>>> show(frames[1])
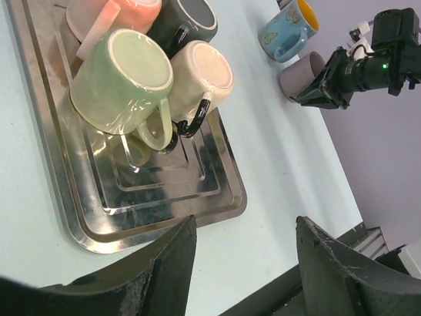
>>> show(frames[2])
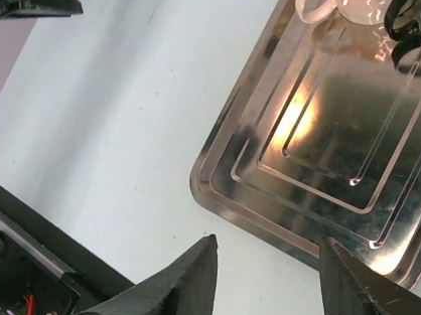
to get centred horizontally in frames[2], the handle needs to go left.
